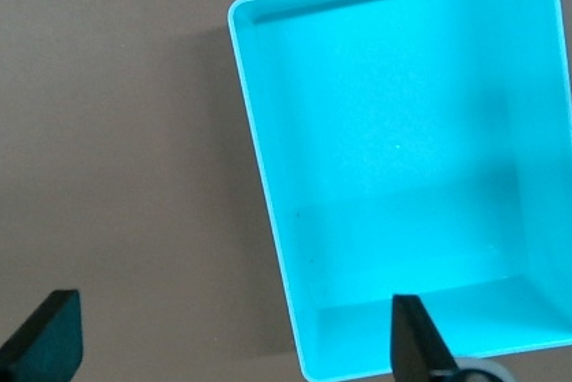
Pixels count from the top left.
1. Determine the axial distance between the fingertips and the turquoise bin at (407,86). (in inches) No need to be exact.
Around 13in forward.
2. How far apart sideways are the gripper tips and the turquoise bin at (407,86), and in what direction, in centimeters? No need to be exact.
From here, 14cm right.
